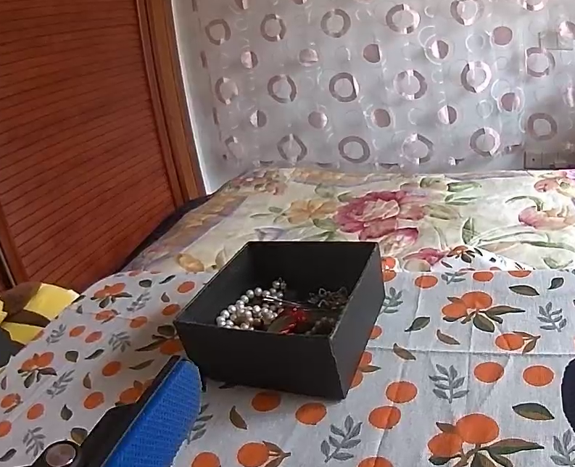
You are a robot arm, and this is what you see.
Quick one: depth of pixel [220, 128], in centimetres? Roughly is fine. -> 243
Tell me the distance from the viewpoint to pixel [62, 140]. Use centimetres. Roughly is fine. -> 104
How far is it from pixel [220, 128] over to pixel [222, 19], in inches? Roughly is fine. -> 24
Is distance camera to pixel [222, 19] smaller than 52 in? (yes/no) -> No.
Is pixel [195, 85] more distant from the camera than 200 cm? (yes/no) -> Yes.
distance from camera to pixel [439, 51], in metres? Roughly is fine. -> 1.87
